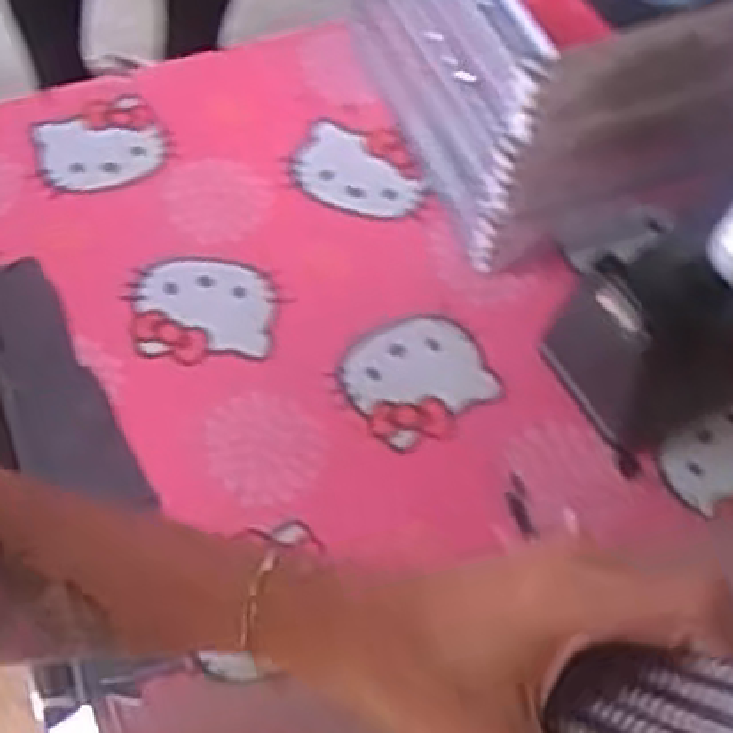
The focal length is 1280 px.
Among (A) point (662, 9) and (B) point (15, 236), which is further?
(B) point (15, 236)

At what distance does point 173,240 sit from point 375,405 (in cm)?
16.1

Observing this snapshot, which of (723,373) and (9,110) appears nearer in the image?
(723,373)

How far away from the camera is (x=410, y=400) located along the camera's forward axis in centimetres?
71.1

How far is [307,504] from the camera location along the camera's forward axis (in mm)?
669

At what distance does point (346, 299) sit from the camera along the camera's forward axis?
749 mm

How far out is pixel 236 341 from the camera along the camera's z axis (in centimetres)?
72.3

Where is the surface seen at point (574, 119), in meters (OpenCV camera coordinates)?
(0.107, -0.128, 0.676)

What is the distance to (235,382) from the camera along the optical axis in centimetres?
70.7

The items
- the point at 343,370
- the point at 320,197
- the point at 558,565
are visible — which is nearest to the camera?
the point at 558,565

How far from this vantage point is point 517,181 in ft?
2.31

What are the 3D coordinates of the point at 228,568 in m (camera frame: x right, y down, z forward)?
(-0.050, 0.072, 0.459)

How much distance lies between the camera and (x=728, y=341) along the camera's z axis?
686 mm

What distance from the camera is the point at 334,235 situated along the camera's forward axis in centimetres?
77.7

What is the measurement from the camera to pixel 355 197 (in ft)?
2.59

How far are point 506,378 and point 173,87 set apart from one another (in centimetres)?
29.3

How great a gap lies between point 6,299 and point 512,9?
1.070 feet

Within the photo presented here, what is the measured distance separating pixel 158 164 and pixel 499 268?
0.22 metres

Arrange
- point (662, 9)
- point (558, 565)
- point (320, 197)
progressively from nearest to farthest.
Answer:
1. point (558, 565)
2. point (662, 9)
3. point (320, 197)

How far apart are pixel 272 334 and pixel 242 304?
27 mm

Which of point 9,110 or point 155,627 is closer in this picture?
point 155,627

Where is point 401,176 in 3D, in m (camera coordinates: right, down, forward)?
(0.022, -0.118, 0.799)

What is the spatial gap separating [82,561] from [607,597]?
0.595 feet
